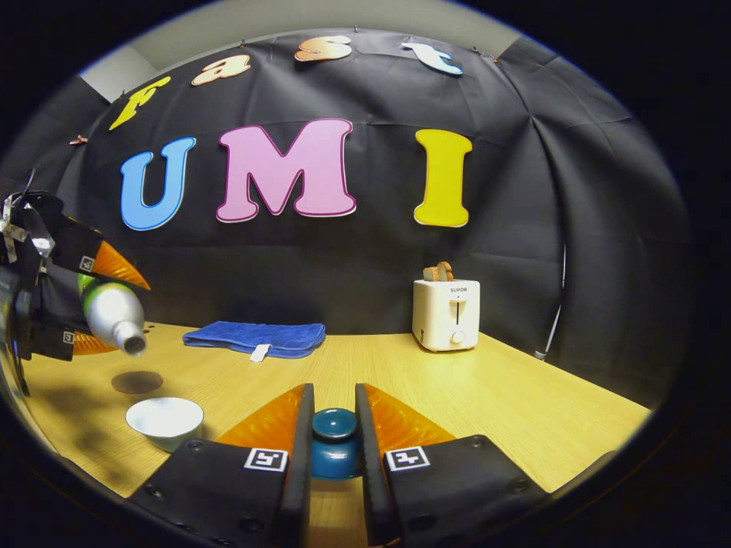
[request] Is the spot at (362, 227) nearer to the camera than the spot at (435, 339), or the other way round?
A: the spot at (435, 339) B: the spot at (362, 227)
[reply] A
[request] Depth check: which is nearer the camera, the spot at (438, 343) or the spot at (304, 307)?
A: the spot at (438, 343) B: the spot at (304, 307)
[reply] A
[request] How far is the spot at (435, 339) away from the spot at (491, 428)?
A: 23.2 inches B: 11.9 inches C: 45.5 inches
[reply] B
[request] For the spot at (491, 428) and the spot at (178, 256), whose distance to the camera is larger?
A: the spot at (491, 428) B: the spot at (178, 256)
[reply] B
[request] what is distance between the spot at (304, 307) and the spot at (178, 256)
A: 17.3 inches B: 6.6 inches C: 10.7 inches
[reply] A
